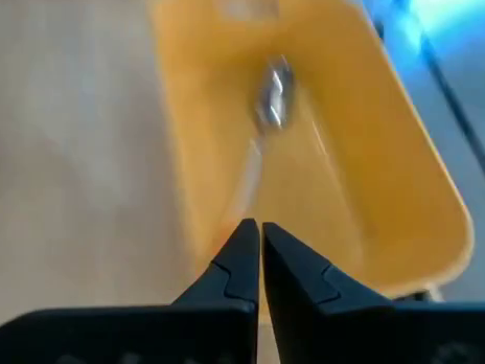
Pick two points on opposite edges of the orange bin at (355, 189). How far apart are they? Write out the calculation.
Physical size ≈ 16.0 cm
Opposite edges: (174, 158), (420, 122)
Size in the image = √((420 - 174)² + (158 - 122)²) = 249 px
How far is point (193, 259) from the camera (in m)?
0.214
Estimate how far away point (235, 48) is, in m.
0.249
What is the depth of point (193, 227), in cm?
22.4
